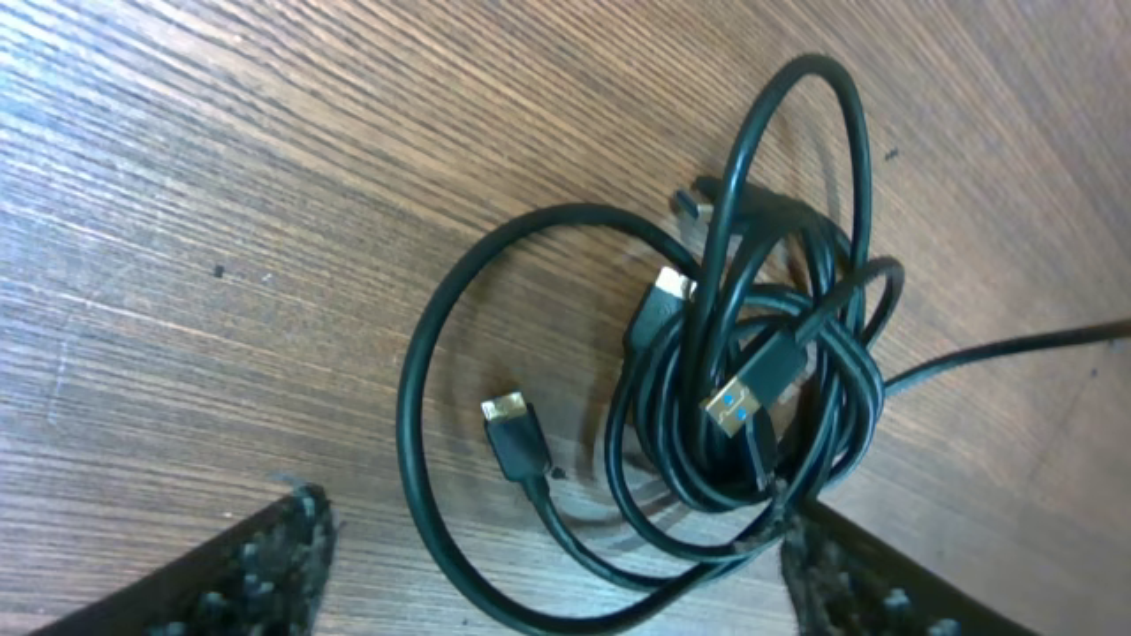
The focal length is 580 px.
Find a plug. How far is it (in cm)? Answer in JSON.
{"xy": [513, 424], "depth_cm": 16.2}
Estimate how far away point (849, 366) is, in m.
0.191
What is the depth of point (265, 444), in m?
0.145
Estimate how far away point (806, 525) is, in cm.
8.9
